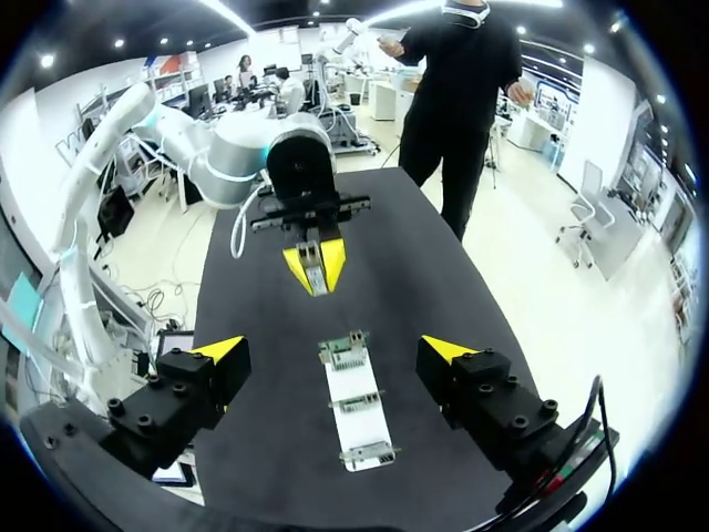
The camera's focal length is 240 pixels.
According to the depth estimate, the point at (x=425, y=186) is 208.3 cm from the camera.
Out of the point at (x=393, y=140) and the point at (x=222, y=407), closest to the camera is the point at (x=222, y=407).
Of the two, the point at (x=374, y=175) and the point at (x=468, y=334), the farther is the point at (x=374, y=175).
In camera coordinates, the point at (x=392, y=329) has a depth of 42.7 cm.
